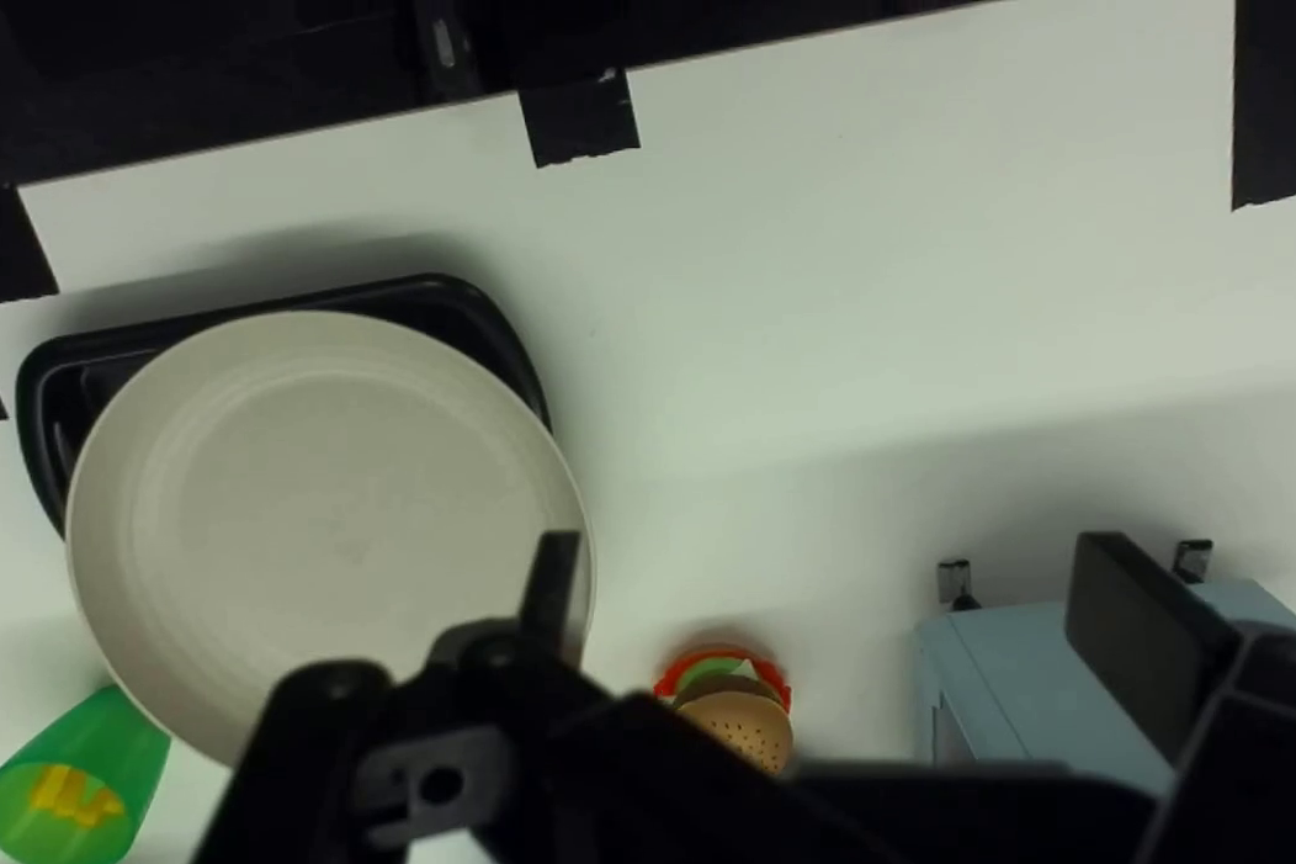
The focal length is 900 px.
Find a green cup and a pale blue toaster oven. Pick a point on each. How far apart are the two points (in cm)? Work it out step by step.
Green cup: at (113, 727), depth ≈ 49.0 cm
Pale blue toaster oven: at (1037, 689), depth ≈ 42.2 cm
Offset in the image plane ≈ 47.2 cm
Depth offset = 49.0 - 42.2 = 6.8 cm
Total distance = √(offset in the image plane² + depth offset²) = √(47.2² + 6.8²) = 47.7 cm
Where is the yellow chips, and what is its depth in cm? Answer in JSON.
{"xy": [74, 795], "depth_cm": 48.7}
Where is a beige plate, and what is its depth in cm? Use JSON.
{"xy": [336, 518], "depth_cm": 46.4}
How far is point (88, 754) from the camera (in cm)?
46.6
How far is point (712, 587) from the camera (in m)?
0.512
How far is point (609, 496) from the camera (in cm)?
48.7
